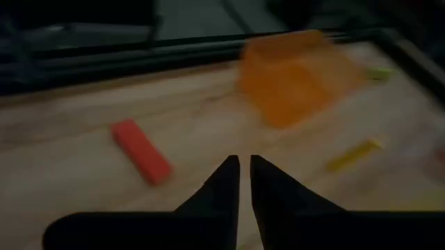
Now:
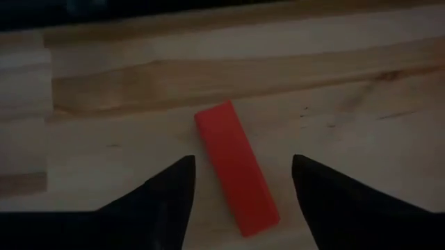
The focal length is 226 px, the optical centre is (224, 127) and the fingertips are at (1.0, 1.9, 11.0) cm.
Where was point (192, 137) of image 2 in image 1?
[112, 143]
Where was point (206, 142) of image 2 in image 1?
[122, 141]
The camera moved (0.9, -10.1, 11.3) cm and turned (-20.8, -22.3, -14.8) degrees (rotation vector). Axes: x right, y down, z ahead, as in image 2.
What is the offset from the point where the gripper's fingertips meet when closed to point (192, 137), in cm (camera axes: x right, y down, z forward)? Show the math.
Same point in image 1: (112, 143)
Lens distortion: small
With the camera's turn undone = (112, 143) rotated by (20.8, 22.3, 14.8) degrees = (215, 44)
Parallax in y = 44 − 137 = -93 px
Pixels from centre = 44 − 127 = -83 px
Depth = (focal length × move down − pixels from centre × move ahead) ÷ parallax = (226 × (-10.1) − (-83) × 11.3) ÷ (-93) = (-2282.6 − (-937.9)) ÷ (-93) = -1344.7 ÷ (-93) = 14.5 cm
Right of the camera = (x − centre x) × depth ÷ focal length = (192 − 224) × 14.5 ÷ 226 = -2.1 cm
Down from the camera = (y − centre y) × depth ÷ focal length = (137 − 127) × 14.5 ÷ 226 = 0.6 cm
From the fingertips = (right, down, depth) − fingertips = (-2.1, 0.6, 14.5) − (1.0, 1.9, 11.0) = (-3.1, -1.3, 3.5) cm
Would the fingertips close on that exact spot? no
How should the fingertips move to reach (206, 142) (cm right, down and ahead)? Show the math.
Same point in image 1: (122, 141)
Lens distortion: small
With the camera's turn undone = (122, 141) rotated by (20.8, 22.3, 14.8) degrees = (224, 44)
Parallax in y = 44 − 142 = -98 px
Pixels from centre = 44 − 127 = -83 px
Depth = (focal length × move down − pixels from centre × move ahead) ÷ parallax = (226 × (-10.1) − (-83) × 11.3) ÷ (-98) = (-2282.6 − (-937.9)) ÷ (-98) = -1344.7 ÷ (-98) = 13.7 cm
Right of the camera = (x − centre x) × depth ÷ focal length = (206 − 224) × 13.7 ÷ 226 = -1.1 cm
Down from the camera = (y − centre y) × depth ÷ focal length = (142 − 127) × 13.7 ÷ 226 = 0.9 cm
From the fingertips = (right, down, depth) − fingertips = (-1.1, 0.9, 13.7) − (1.0, 1.9, 11.0) = (-2.1, -1.0, 2.7) cm
Would the fingertips close on that exact spot? no
